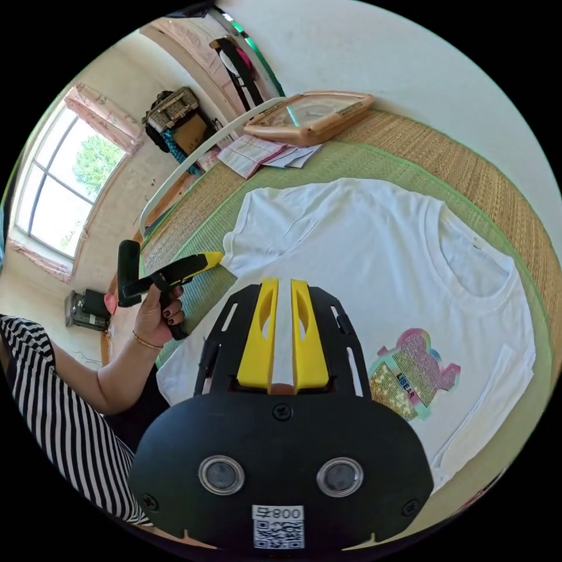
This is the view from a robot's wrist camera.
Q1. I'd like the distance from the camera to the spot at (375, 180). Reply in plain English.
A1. Looking through the camera, the spot at (375, 180) is about 23.4 cm away.

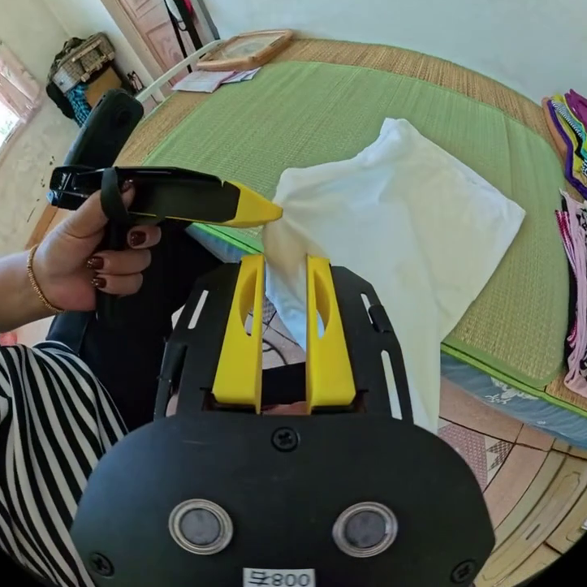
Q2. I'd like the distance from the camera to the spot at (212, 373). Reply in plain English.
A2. Looking through the camera, the spot at (212, 373) is about 6.7 cm away.

